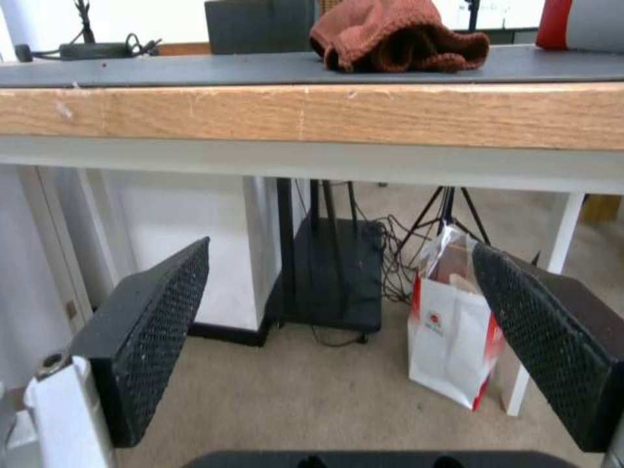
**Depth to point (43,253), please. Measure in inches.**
37.5in

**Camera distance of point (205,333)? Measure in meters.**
1.208m

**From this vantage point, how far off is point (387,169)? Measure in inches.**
7.3in

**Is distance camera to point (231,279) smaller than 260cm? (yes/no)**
yes

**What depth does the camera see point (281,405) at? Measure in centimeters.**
101.1cm

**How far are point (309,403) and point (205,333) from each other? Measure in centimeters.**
45.9cm

